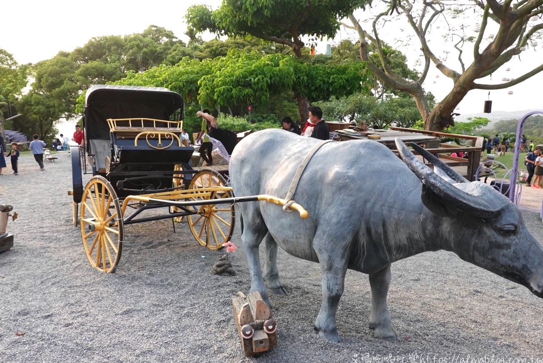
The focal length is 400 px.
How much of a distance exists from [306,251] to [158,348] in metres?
1.30

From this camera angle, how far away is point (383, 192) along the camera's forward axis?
2544 millimetres

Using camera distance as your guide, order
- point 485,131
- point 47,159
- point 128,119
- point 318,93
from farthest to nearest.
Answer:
1. point 485,131
2. point 47,159
3. point 318,93
4. point 128,119

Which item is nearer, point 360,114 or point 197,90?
point 197,90

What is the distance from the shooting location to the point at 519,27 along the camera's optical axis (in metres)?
11.2

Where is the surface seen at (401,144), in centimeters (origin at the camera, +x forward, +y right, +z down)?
(229, 73, -21)

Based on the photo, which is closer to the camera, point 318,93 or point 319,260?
point 319,260

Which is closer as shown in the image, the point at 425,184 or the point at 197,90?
the point at 425,184

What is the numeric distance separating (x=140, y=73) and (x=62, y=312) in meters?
12.8

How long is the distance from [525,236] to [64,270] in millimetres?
4510

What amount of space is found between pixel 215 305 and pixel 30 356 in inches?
57.5

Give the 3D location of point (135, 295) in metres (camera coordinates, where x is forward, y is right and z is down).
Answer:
(3.91, -1.33, 1.11)

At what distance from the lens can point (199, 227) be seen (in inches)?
258

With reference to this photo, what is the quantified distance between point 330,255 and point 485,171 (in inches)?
325

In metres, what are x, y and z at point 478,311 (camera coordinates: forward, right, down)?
(3.69, 1.85, 1.16)

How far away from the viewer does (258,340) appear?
2.69 metres

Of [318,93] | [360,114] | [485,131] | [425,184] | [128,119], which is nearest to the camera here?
[425,184]

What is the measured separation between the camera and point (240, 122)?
15103 mm

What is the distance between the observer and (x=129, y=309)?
3.60 m

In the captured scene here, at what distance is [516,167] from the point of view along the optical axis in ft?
25.4

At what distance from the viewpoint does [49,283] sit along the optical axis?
13.8ft

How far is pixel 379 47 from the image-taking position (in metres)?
16.9

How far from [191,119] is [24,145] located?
12107mm
